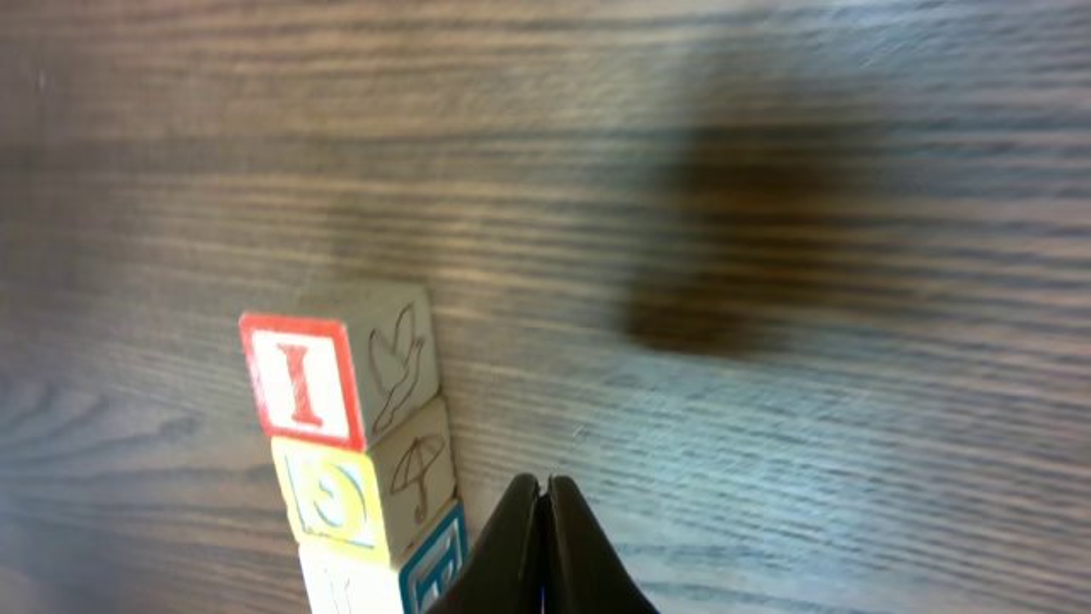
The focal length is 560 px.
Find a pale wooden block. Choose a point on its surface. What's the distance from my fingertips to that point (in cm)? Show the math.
Where the fingertips would meet: at (539, 507), depth ≈ 9.5 cm
Pale wooden block: at (338, 348), depth ≈ 11.2 cm
Ahead = object depth - fingertip depth = 11.2 - 9.5 = 1.7 cm
Right of the fingertips ≈ -4.1 cm
Down from the fingertips ≈ -2.6 cm
Distance = √(ahead² + right² + down²) = √(1.7² + (-4.1)² + (-2.6)²) = 5.1 cm
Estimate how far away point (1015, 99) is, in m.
0.085
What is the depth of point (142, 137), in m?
0.158
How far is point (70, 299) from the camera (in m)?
0.195
